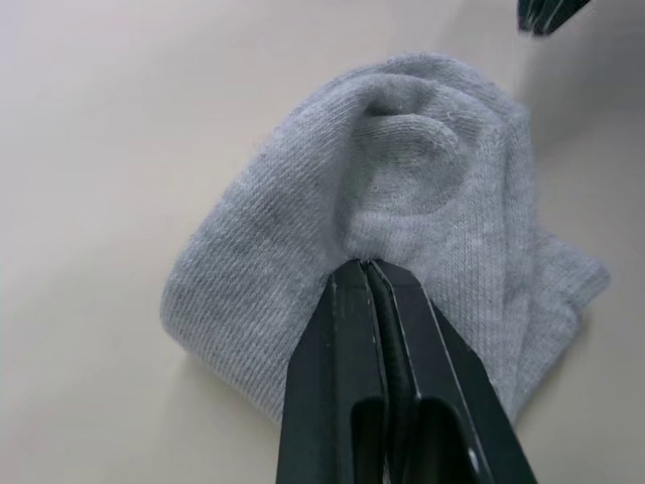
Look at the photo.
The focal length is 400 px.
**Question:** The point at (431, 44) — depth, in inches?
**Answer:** Around 6.1in

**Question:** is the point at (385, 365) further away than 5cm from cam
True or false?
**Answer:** True

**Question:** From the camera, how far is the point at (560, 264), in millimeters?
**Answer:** Around 97mm

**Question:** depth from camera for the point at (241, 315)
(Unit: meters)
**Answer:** Around 0.085m

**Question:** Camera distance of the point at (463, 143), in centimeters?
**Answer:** Around 10.4cm

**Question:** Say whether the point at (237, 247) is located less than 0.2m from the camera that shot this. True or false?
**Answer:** True

